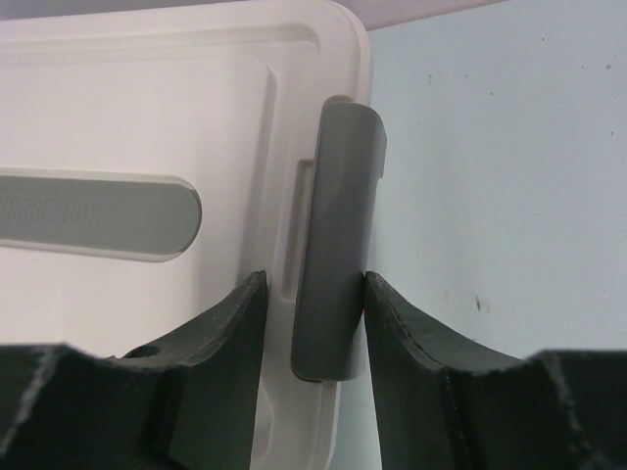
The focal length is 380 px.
Is the grey latch at pixel [351, 144] left or right of the gripper, and by how much?
-> 0.5 inches to the right
In the direction the gripper is pointing, how far off is the grey latch at pixel [351, 144]?
A: 1.5 inches
B: 0.9 inches
-> A
